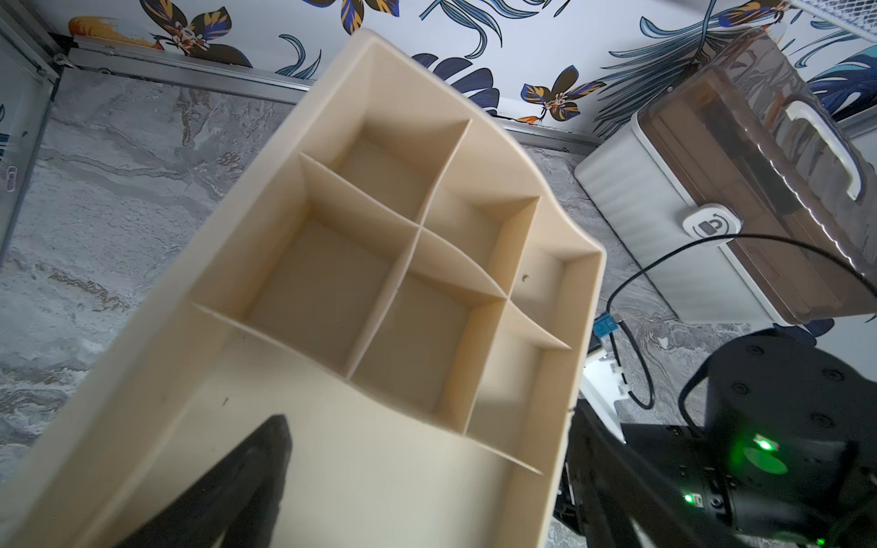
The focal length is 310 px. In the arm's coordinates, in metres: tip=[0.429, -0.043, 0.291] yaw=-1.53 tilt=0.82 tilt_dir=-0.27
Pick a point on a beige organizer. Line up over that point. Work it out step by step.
Beige organizer: at (348, 221)
Spot straight below the gripper: (399, 410)
Offset right in the picture: about -0.028 m
Offset up in the picture: about 0.074 m
Picture right, in the arm's axes = (cos(yaw), sin(yaw)) = (cos(-1.53), sin(-1.53)) = (0.041, -0.999)
Picture up, in the arm's axes = (-sin(yaw), cos(yaw)) = (0.999, 0.041)
Move = offset right * picture right + offset up * picture up = -0.028 * (0.041, -0.999) + 0.074 * (0.999, 0.041) = (0.073, 0.031) m
Target = tip + move = (0.429, -0.043) + (0.073, 0.031) = (0.502, -0.012) m
Length of the move = sqrt(0.073^2 + 0.031^2) = 0.079 m
Lined up before moving (within 0.02 m)? 0.079 >= 0.02, so no
